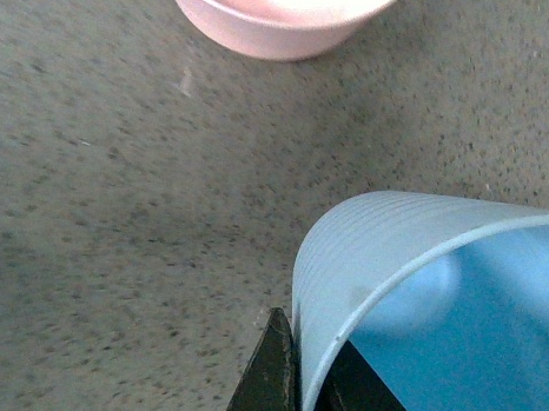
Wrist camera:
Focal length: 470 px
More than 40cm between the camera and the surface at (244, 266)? No
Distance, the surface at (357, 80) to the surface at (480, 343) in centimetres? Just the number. 12.3
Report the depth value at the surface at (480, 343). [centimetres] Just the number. 14.6
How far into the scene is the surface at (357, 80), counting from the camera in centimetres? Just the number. 21.4
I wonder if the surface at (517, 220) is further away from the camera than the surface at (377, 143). No
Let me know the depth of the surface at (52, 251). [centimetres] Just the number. 17.6
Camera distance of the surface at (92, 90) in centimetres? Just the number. 19.3
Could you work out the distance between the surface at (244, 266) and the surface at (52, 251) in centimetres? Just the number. 7.4
